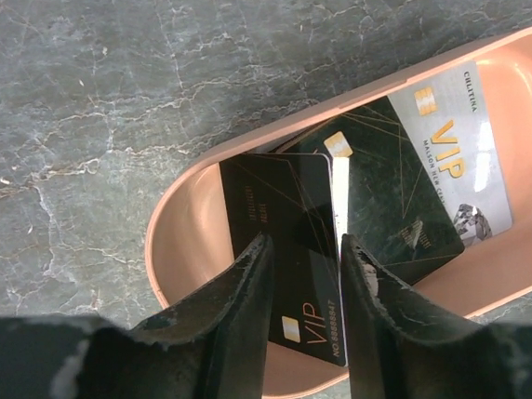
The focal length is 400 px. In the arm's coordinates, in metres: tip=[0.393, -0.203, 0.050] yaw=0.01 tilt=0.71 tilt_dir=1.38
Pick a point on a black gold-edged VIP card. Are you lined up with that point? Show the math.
Black gold-edged VIP card: at (275, 183)
Going straight down, the gripper lands at: (304, 242)
Error right in the picture ~ -0.010 m
Error up in the picture ~ 0.022 m
Picture right, in the arm's axes = (cos(yaw), sin(yaw)) = (cos(0.01), sin(0.01)) = (1.000, 0.010)
Picture up, in the arm's axes = (-sin(yaw), cos(yaw)) = (-0.010, 1.000)
Move = error right * picture right + error up * picture up = -0.010 * (1.000, 0.010) + 0.022 * (-0.010, 1.000) = (-0.010, 0.022) m
New position = tip + move = (0.393, -0.203) + (-0.010, 0.022) = (0.383, -0.181) m
Length of the move = sqrt((-0.010)**2 + 0.022**2) = 0.024 m
Lined up (within 0.02 m)? 0.024 >= 0.02, so no
